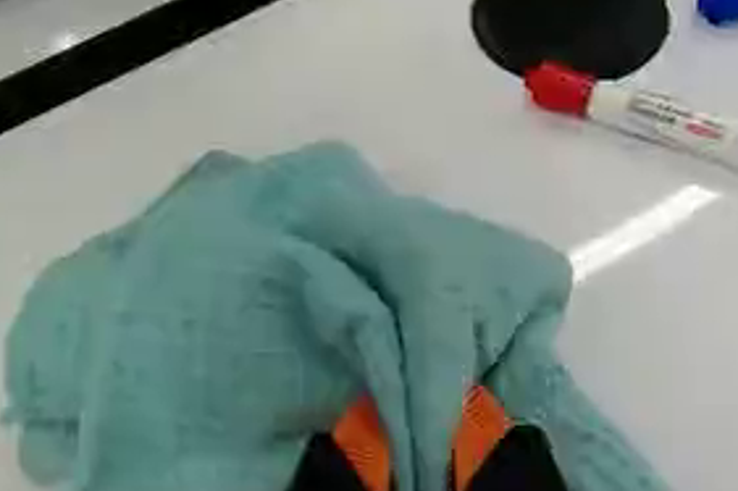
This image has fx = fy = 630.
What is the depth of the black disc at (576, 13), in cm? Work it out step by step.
True size ≈ 8.9 cm
Endpoints: (473, 10), (668, 17)
Size in pixels = √((668 - 473)² + (17 - 10)²) = 195 px
Depth = focal length · true size / size in pixels = 630 · 8.9 / 195 = 28.8 cm
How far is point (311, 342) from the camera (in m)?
0.180
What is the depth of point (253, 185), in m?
0.192
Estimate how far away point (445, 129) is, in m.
0.268
